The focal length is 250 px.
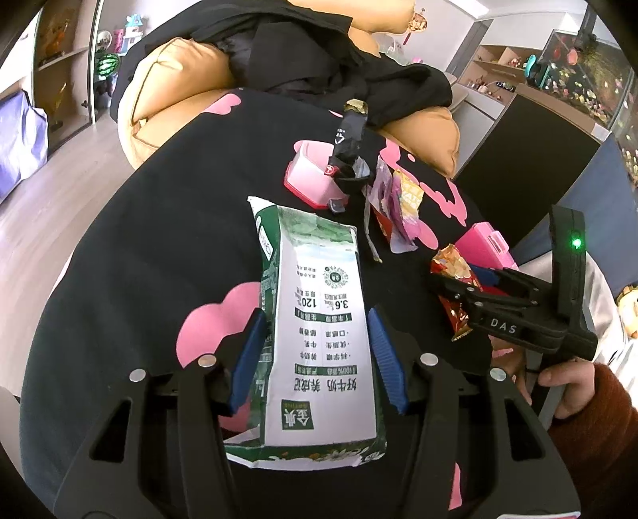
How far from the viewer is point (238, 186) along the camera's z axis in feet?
0.615

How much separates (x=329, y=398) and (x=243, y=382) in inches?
1.36

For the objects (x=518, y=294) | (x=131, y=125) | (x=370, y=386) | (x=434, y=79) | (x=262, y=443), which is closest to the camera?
(x=262, y=443)

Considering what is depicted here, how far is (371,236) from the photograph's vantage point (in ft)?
0.722

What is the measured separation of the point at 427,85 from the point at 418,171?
0.649 ft

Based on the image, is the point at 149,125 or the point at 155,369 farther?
the point at 149,125

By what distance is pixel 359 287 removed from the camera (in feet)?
0.392

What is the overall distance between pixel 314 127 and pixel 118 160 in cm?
113.0

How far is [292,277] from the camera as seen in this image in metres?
0.115

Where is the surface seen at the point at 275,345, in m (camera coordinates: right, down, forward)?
(-0.017, 0.037, 0.095)

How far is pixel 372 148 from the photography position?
1.147 feet

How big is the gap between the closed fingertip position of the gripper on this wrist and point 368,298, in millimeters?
60

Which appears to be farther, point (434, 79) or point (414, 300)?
point (434, 79)

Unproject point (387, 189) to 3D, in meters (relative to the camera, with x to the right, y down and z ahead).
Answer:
(0.067, -0.061, 0.217)

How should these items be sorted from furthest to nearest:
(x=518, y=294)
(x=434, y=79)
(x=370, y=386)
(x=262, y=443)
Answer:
(x=434, y=79) → (x=518, y=294) → (x=370, y=386) → (x=262, y=443)

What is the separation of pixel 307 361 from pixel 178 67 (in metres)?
0.463

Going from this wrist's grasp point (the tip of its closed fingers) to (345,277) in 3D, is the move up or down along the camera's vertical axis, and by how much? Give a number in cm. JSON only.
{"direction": "up", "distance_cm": 2.4}

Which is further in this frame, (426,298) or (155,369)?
(426,298)

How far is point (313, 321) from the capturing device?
105mm

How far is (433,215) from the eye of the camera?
0.311 m

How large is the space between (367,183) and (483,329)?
149 millimetres

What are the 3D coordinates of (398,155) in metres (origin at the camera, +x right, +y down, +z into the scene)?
(0.145, -0.175, 0.391)

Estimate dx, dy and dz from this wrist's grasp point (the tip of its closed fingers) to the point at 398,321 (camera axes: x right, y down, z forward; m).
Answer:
(0.063, 0.016, 0.044)

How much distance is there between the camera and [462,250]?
0.905ft

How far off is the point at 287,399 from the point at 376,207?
0.570 ft

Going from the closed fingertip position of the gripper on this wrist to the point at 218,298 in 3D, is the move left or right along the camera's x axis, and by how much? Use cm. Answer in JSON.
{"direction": "left", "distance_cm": 5.5}

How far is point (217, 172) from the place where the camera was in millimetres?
187
